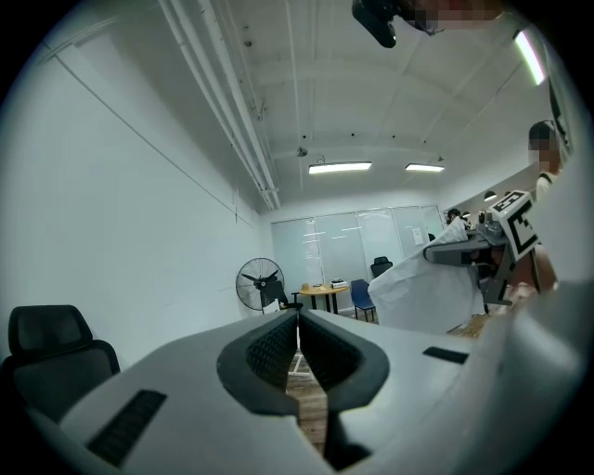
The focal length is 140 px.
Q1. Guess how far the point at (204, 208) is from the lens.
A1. Somewhere near 1323 millimeters.

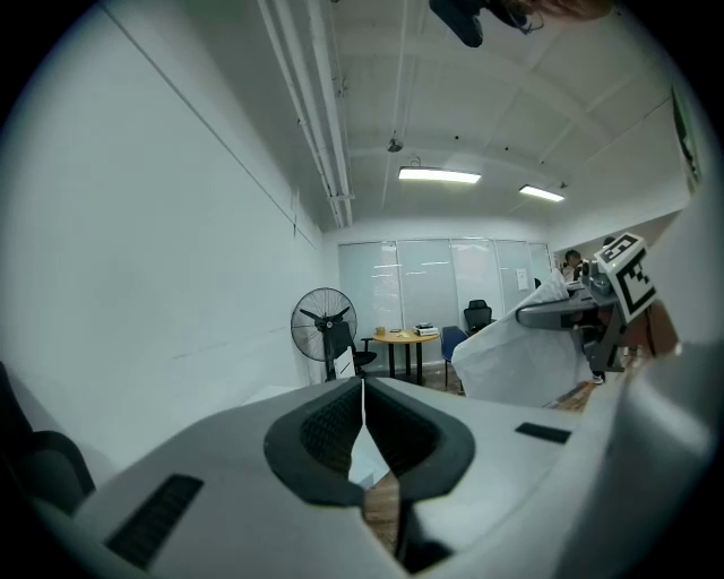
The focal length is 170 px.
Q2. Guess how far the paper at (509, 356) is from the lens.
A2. Somewhere near 178 millimeters.

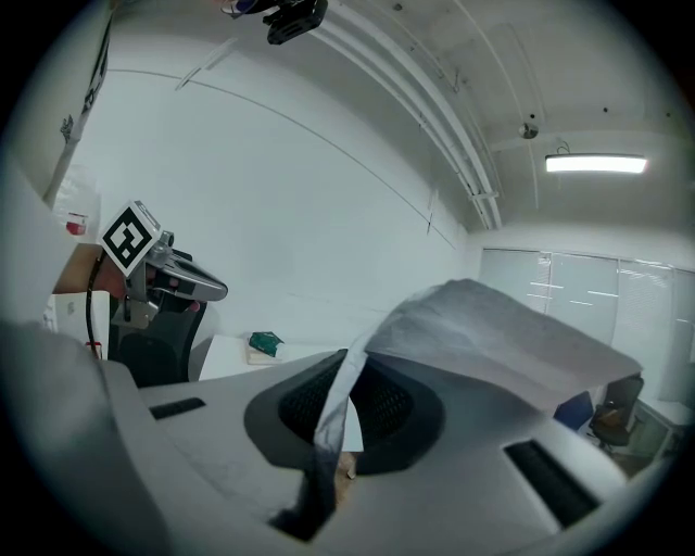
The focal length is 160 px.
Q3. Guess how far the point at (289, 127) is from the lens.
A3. Somewhere near 826 millimeters.

